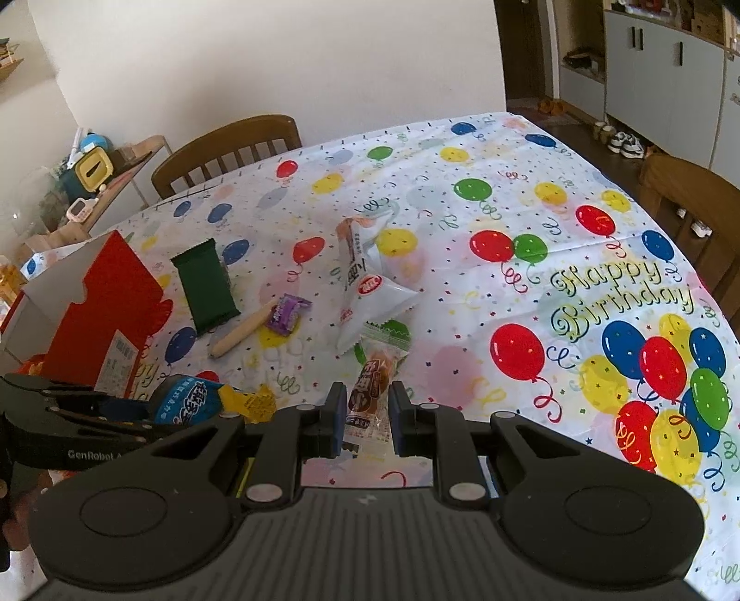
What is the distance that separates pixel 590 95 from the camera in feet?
5.65

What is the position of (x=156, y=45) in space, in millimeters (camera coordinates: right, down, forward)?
(-708, -889, 750)

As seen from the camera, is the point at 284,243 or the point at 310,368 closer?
the point at 310,368

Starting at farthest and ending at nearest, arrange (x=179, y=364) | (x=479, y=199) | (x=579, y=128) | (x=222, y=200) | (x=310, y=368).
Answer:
(x=579, y=128)
(x=222, y=200)
(x=479, y=199)
(x=179, y=364)
(x=310, y=368)

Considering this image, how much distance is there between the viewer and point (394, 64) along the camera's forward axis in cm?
93.8

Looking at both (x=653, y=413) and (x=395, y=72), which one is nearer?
(x=653, y=413)

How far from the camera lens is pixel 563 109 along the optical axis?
2.09 meters

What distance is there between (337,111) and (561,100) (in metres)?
2.21

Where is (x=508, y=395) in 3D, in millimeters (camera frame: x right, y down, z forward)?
(93, 56, 208)

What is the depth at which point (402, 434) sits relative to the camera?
0.09m

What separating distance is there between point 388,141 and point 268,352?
1.254ft

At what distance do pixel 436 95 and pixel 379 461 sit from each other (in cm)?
120.1

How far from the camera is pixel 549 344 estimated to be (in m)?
0.22

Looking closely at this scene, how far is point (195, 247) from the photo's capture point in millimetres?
319

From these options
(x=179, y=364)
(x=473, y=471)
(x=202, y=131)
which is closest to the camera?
(x=473, y=471)

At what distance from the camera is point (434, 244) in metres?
0.31

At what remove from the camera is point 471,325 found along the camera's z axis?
0.25 m

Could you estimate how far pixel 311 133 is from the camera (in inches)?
43.57

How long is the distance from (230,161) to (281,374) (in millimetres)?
809

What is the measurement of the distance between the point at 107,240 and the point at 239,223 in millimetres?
183

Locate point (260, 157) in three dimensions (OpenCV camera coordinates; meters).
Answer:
(-0.283, -0.406, 0.842)

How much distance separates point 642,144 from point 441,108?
5.095 feet

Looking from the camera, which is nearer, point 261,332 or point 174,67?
point 261,332
